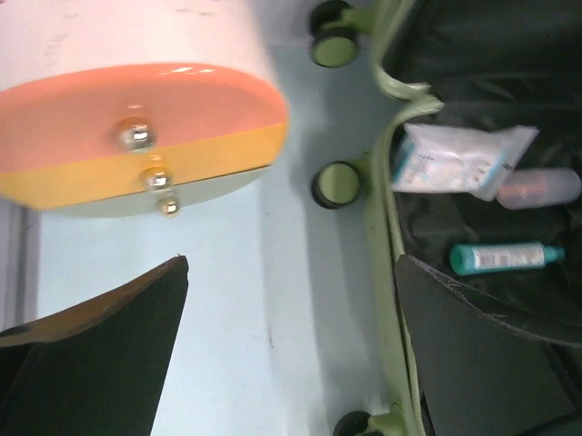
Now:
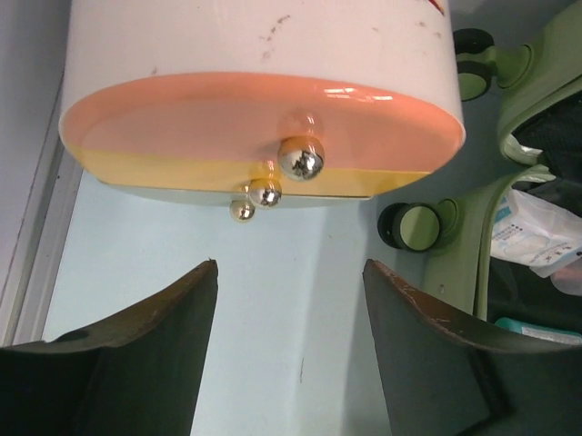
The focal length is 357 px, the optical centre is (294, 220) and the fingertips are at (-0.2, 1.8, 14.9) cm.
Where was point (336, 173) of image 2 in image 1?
[198, 146]
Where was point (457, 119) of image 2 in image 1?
[255, 74]
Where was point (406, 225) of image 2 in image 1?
[325, 184]
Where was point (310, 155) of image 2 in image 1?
[136, 132]
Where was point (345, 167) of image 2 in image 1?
[195, 139]
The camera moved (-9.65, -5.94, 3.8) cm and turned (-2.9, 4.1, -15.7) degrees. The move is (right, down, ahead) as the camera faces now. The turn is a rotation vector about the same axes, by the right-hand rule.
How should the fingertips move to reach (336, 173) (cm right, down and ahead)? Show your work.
In image 1: (198, 146)
Lens distortion: small
Without the rotation = (198, 146) rotated by (2.9, -4.1, 15.7) degrees = (196, 98)
Disparity in x = 196 - 336 = -140 px
Pixels from centre = 196 - 294 = -98 px
Depth = (focal length · move right - pixels from centre · move ahead) / disparity = (357 · (-9.65) - (-98) · 3.8) / (-140) = (-3445.05 - (-372.4)) / (-140) = -3072.65 / (-140) = 21.9 cm
Right of the camera = (x - centre x) · depth / focal length = (336 - 294) · 21.9 / 357 = 2.6 cm
Down from the camera = (y - centre y) · depth / focal length = (173 - 220) · 21.9 / 357 = -2.9 cm
From the fingertips = (right, down, depth) - fingertips = (2.6, -2.9, 21.9) - (-0.2, 1.8, 14.9) = (2.8, -4.7, 7.0) cm
Between the fingers? no
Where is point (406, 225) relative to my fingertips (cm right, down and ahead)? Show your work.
In image 1: (325, 184)
Lens distortion: small
Without the rotation = (325, 184) rotated by (2.9, -4.1, 15.7) degrees = (311, 172)
Disparity in x = 311 - 406 = -95 px
Pixels from centre = 311 - 294 = 17 px
Depth = (focal length · move right - pixels from centre · move ahead) / disparity = (357 · (-9.65) - 17 · 3.8) / (-95) = (-3445.05 - 64.6) / (-95) = -3509.65 / (-95) = 36.9 cm
Right of the camera = (x - centre x) · depth / focal length = (406 - 294) · 36.9 / 357 = 11.6 cm
Down from the camera = (y - centre y) · depth / focal length = (225 - 220) · 36.9 / 357 = 0.5 cm
From the fingertips = (right, down, depth) - fingertips = (11.6, 0.5, 36.9) - (-0.2, 1.8, 14.9) = (11.8, -1.3, 22.0) cm
Between the fingers? no
